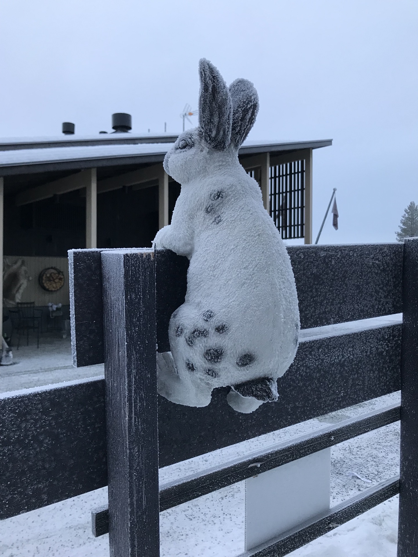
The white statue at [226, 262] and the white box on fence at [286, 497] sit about 0.722 m from each other.
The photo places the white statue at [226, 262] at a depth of 0.991 m.
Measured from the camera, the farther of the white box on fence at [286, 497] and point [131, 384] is the white box on fence at [286, 497].
